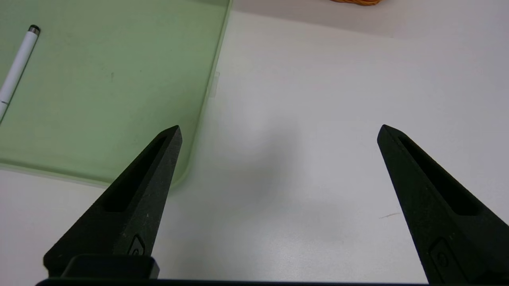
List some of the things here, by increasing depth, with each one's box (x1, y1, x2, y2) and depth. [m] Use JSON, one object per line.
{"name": "green plastic tray", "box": [0, 0, 231, 185], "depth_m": 0.273}
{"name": "white marker pen", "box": [0, 25, 40, 121], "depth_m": 0.274}

